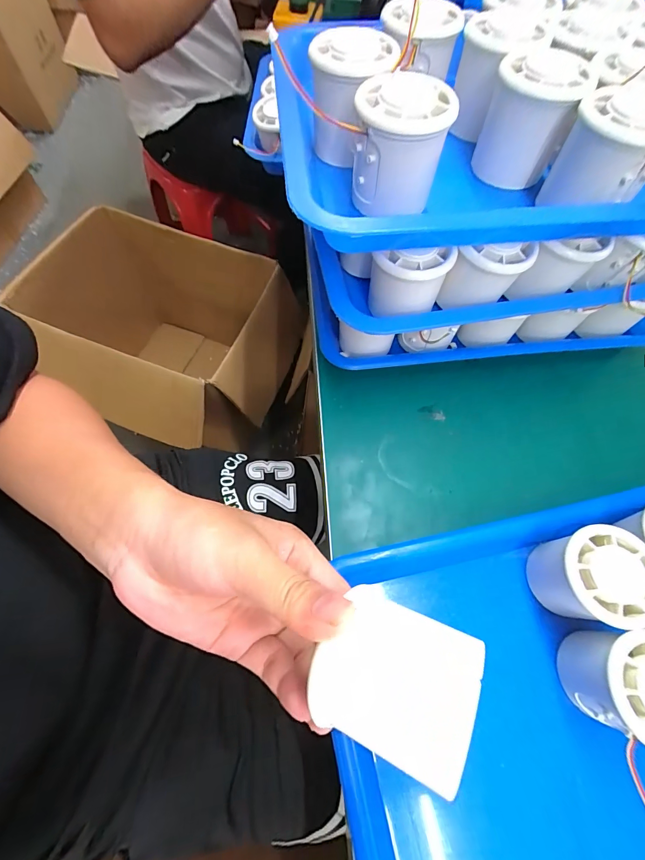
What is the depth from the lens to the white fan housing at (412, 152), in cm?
22.7
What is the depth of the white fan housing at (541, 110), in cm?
25.1
